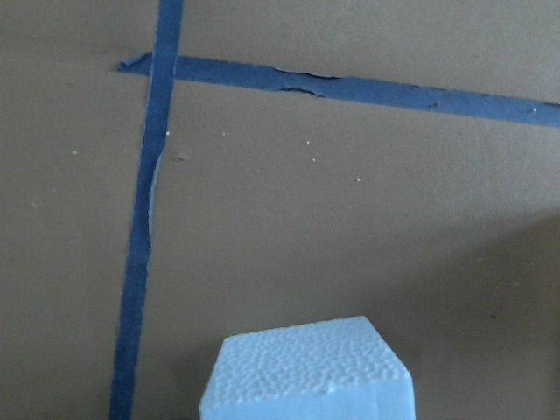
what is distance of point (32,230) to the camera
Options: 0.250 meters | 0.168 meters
0.168 meters
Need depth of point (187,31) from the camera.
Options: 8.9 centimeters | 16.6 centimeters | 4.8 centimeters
16.6 centimeters
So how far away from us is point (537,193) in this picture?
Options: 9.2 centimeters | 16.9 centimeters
16.9 centimeters
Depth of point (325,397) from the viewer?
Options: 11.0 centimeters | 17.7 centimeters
11.0 centimeters
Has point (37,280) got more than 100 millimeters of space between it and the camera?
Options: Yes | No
Yes
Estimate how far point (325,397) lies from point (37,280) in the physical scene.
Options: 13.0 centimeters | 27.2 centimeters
13.0 centimeters
